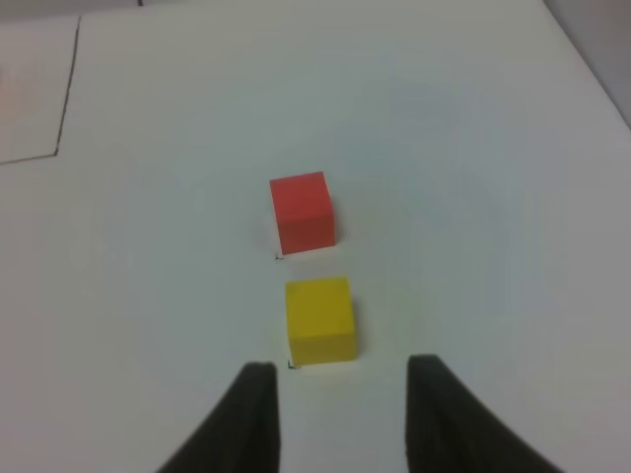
The spot at (210, 150) sits deeper in the scene than the red cube seen at (302, 210), by 11.1 centimetres.
In this image, the depth of the spot at (594, 240) is roughly 42.2 centimetres.
The camera sees the yellow cube seen at (320, 320) at a depth of 35.9 centimetres.
